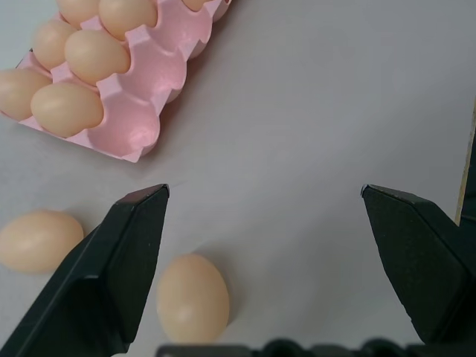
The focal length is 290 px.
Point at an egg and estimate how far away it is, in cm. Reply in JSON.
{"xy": [192, 293], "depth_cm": 14.4}
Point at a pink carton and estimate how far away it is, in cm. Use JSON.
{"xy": [134, 96], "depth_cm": 21.1}
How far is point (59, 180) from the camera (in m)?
0.22
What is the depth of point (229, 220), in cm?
18.4
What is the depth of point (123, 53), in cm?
21.5
